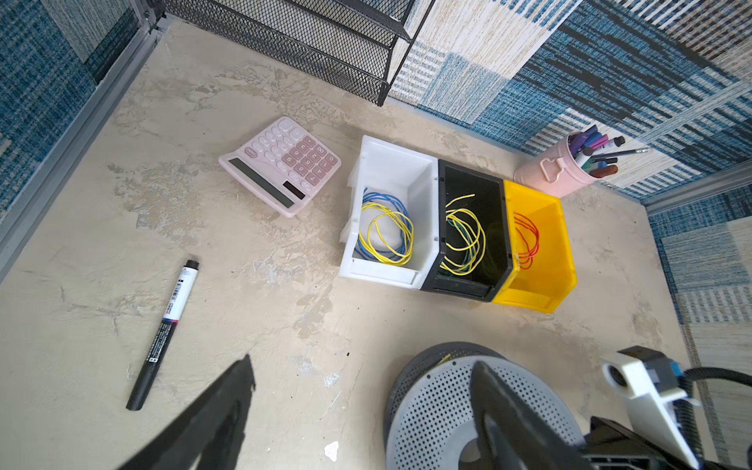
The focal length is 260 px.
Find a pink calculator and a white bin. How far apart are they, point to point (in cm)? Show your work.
Pink calculator: pixel (283, 163), depth ≈ 38.3 cm
White bin: pixel (393, 170), depth ≈ 41.2 cm
Gap across the image ≈ 16.3 cm
Depth gap = 41.2 - 38.3 = 2.9 cm
Straight-line distance = sqrt(gap across the image^2 + depth gap^2) = sqrt(16.3^2 + 2.9^2) = 16.6 cm
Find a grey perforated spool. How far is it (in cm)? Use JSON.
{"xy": [432, 429], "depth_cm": 26.8}
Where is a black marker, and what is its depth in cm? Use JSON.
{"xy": [168, 325], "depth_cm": 29.0}
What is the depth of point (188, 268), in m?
0.313
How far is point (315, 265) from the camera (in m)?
0.374
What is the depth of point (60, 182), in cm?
31.9
